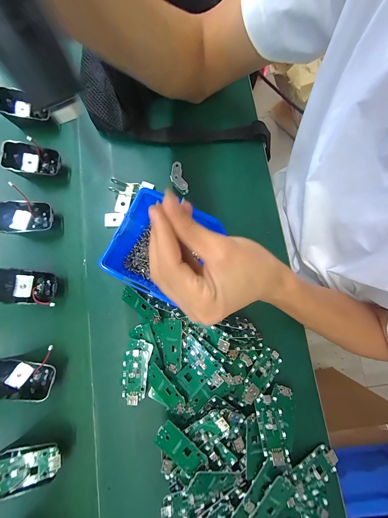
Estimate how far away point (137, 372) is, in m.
0.25
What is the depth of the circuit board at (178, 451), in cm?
21.8
